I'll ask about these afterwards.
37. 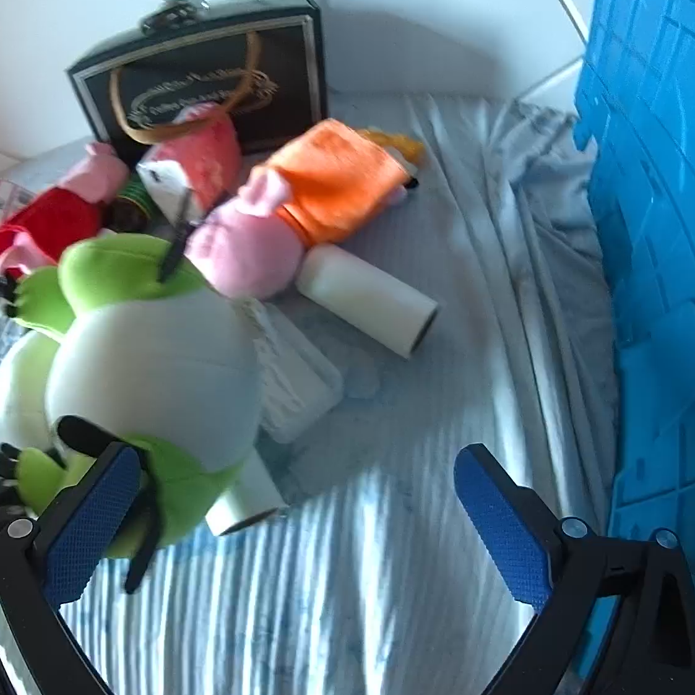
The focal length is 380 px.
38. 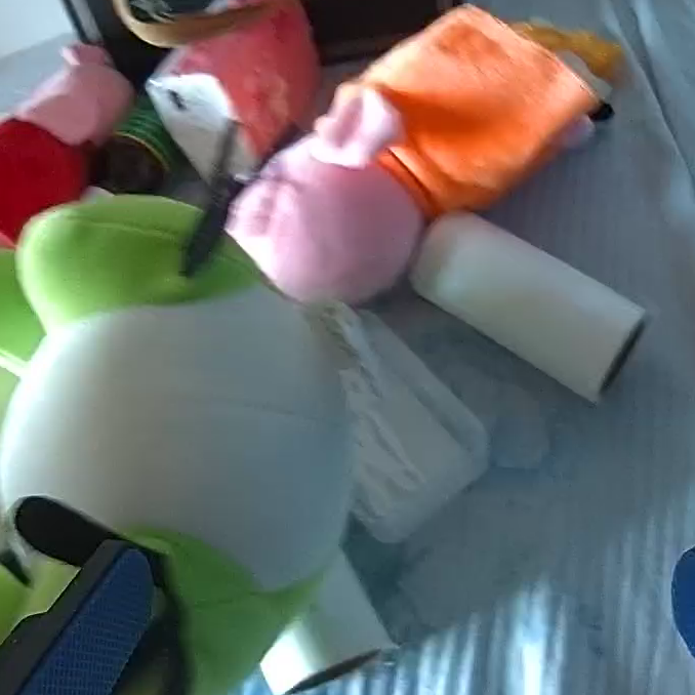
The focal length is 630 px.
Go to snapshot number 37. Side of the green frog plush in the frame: left.
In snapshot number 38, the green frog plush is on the left.
